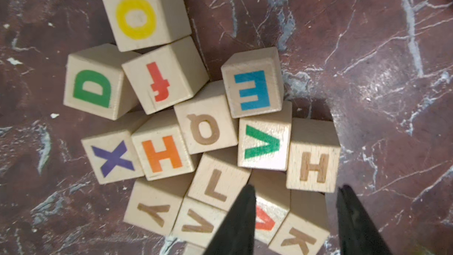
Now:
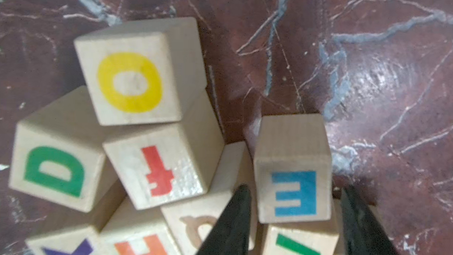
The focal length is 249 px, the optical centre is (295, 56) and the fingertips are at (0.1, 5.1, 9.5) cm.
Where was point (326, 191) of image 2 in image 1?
[274, 85]
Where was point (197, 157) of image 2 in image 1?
[184, 70]
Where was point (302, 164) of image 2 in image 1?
[253, 66]
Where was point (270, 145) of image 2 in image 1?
[234, 61]
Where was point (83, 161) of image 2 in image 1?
[110, 79]
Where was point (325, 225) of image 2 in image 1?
[278, 115]
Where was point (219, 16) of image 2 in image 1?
out of view
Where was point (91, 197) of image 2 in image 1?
[117, 107]
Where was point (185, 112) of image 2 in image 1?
[173, 39]
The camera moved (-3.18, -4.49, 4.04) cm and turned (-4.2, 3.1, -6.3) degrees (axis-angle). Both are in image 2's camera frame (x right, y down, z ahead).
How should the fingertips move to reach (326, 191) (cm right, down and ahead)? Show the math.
Same point in image 1: (274, 85)
Lens distortion: small
With the camera's turn undone = (274, 85) rotated by (4.2, -3.1, 6.3) degrees = (258, 64)
Shift in y = 64 - 191 = -127 px
Pixels from centre = 64 - 56 = 8 px
Depth = (focal length * move down - pixels from centre * move ahead) / shift = (249 * (-4.49) - 8 * 4.04) / (-127) = (-1118.01 - 32.32) / (-127) = -1150.33 / (-127) = 9.1 cm
Right of the camera ~ 1.1 cm
Down from the camera ~ 4.6 cm
Offset = (right, down, depth) - fingertips = (1.1, 4.6, 9.1) - (0.1, 5.1, 9.5) = (1.0, -0.5, -0.4) cm
Between the fingers? yes
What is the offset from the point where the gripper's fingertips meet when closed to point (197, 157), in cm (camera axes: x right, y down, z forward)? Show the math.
Same point in image 1: (184, 70)
Lens distortion: small
With the camera's turn undone = (184, 70) rotated by (4.2, -3.1, 6.3) degrees = (168, 39)
Shift in y = 39 - 157 = -118 px
Pixels from centre = 39 - 56 = -17 px
Depth = (focal length * move down - pixels from centre * move ahead) / shift = (249 * (-4.49) - (-17) * 4.04) / (-118) = (-1118.01 - (-68.68)) / (-118) = -1049.33 / (-118) = 8.9 cm
Right of the camera ~ -3.5 cm
Down from the camera ~ 3.4 cm
Offset = (right, down, depth) - fingertips = (-3.5, 3.4, 8.9) - (0.1, 5.1, 9.5) = (-3.6, -1.7, -0.6) cm
Between the fingers? maybe
